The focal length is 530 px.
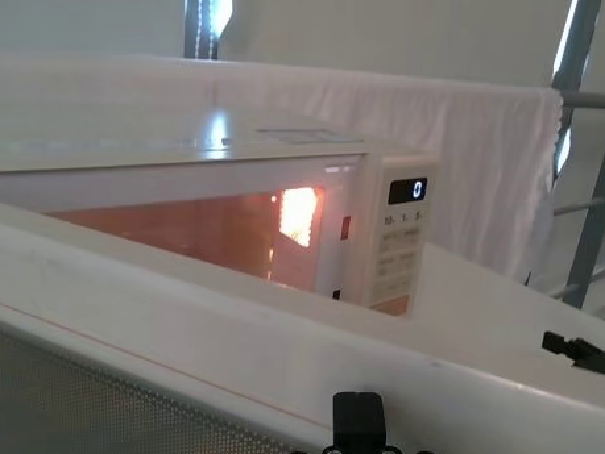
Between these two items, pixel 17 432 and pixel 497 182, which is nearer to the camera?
pixel 17 432

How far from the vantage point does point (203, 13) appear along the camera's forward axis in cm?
93.1

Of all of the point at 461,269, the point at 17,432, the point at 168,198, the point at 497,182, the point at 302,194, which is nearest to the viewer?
the point at 17,432

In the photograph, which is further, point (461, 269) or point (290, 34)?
point (290, 34)

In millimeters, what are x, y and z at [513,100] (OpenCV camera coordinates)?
(479, -288, 1158)

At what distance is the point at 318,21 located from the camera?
110.3cm

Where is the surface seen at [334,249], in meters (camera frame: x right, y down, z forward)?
(0.030, 0.021, 0.496)

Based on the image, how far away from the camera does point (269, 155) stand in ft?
1.393

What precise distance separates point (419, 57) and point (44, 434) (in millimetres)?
1273

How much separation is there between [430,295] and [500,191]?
0.602m

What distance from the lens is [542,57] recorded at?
167.0 centimetres

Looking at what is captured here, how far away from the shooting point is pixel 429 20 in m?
1.302

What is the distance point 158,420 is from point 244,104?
597 millimetres

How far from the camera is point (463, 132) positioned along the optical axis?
3.564 feet

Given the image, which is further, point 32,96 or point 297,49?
point 297,49

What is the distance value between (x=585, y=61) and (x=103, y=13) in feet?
5.212

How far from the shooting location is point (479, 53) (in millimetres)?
1465

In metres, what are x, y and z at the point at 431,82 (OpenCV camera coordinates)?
(0.248, -0.279, 0.988)

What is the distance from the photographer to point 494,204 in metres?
1.258

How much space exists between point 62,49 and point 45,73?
263mm

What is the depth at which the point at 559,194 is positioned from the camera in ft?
5.507

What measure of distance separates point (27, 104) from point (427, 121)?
27.57 inches

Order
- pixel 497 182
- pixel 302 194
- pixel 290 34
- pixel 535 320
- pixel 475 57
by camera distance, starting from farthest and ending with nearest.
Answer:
pixel 475 57 → pixel 497 182 → pixel 290 34 → pixel 535 320 → pixel 302 194
